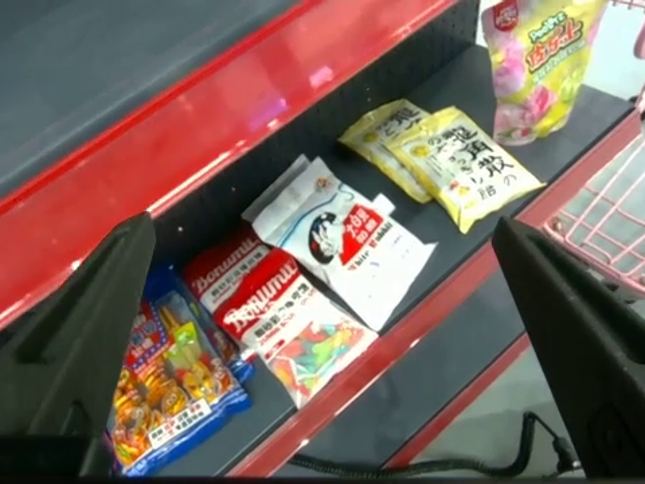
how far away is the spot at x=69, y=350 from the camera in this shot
77 mm

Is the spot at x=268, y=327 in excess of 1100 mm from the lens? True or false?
false

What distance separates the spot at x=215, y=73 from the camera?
183 mm

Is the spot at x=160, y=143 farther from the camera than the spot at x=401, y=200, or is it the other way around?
the spot at x=401, y=200

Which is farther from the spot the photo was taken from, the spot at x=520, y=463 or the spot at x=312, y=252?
the spot at x=520, y=463

